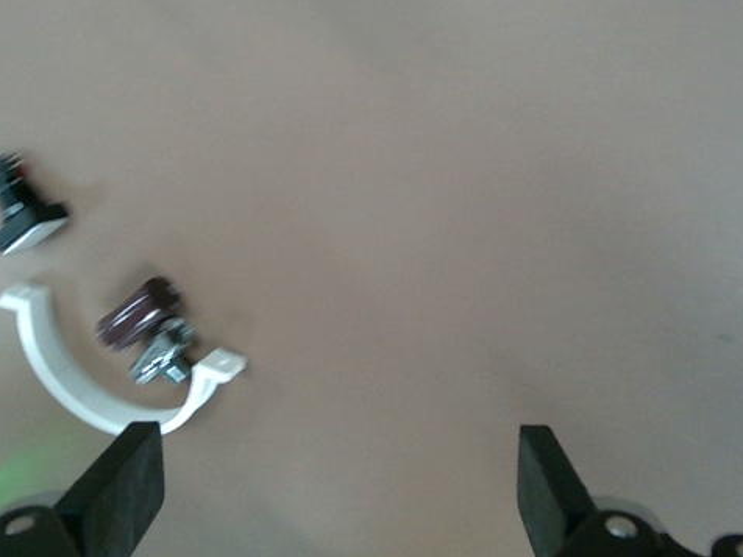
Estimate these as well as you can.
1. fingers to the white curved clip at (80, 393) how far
15.4 inches
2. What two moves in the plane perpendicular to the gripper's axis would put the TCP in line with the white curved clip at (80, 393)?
left 8.9 inches and down 3.8 inches
